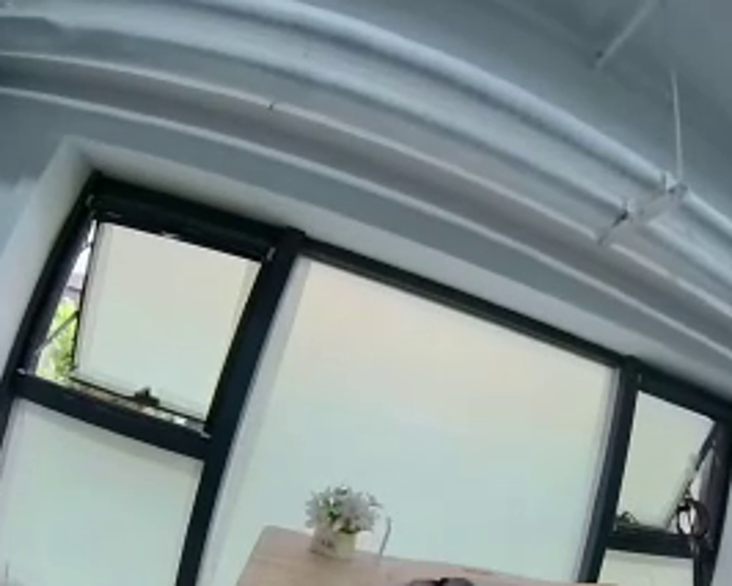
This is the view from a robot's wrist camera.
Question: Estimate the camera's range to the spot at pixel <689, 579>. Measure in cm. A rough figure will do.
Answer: From the lens, the spot at pixel <689, 579> is about 150 cm away.

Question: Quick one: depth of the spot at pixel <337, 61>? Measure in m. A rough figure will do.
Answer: The spot at pixel <337, 61> is at a depth of 1.23 m.

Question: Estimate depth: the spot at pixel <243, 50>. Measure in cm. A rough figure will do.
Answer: The z-distance from the camera to the spot at pixel <243, 50> is 122 cm.

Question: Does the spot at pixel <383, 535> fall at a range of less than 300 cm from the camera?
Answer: Yes

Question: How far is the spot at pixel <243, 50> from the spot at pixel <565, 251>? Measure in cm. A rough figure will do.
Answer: The Euclidean distance from the spot at pixel <243, 50> to the spot at pixel <565, 251> measures 133 cm.

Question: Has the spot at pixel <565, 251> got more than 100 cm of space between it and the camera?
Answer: Yes

